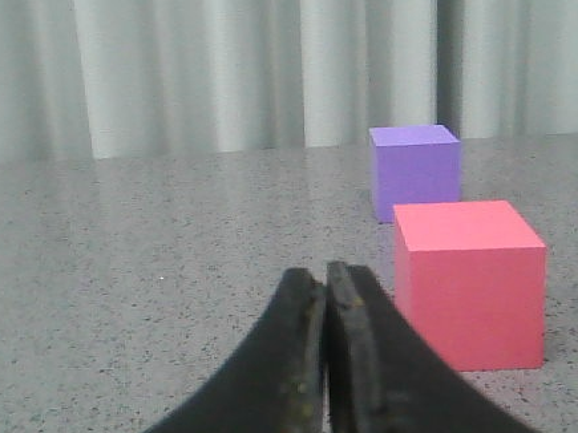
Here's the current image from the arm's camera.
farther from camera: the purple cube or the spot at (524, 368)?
purple cube
